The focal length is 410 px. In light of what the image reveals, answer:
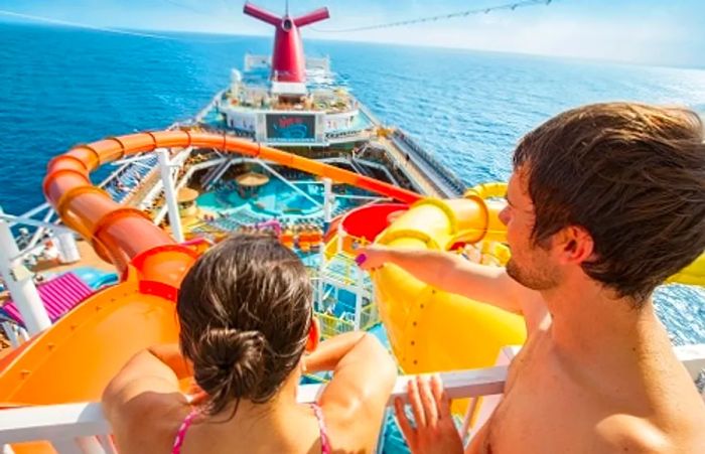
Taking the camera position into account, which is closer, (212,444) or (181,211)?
(212,444)

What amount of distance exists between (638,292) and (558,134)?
461mm

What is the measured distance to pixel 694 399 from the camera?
3.44ft

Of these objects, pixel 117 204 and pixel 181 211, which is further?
pixel 181 211

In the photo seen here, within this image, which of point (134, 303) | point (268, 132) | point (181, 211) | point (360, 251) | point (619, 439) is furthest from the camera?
point (268, 132)

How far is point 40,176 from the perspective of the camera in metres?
23.2

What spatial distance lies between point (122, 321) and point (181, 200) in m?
14.3

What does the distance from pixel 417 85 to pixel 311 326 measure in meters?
78.3

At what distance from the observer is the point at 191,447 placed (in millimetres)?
1035

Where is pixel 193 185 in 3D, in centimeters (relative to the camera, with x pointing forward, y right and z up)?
(1892, -737, 192)

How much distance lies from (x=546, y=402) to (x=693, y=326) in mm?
8976

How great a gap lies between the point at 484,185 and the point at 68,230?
4.54 meters

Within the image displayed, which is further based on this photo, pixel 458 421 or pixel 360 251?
pixel 458 421

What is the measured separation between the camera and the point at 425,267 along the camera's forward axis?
232 centimetres

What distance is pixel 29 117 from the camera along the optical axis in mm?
33969

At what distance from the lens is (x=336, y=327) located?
773cm

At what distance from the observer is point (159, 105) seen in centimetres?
4256

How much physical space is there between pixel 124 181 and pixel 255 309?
56.9ft

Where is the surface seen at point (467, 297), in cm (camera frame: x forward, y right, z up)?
(222, 63, -39)

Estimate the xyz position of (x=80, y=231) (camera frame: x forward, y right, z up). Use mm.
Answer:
(3541, -2368, -35)

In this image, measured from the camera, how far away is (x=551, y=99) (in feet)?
144

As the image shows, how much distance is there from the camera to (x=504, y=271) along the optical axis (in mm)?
2090

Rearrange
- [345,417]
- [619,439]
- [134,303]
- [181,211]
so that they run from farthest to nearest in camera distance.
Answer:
[181,211]
[134,303]
[345,417]
[619,439]
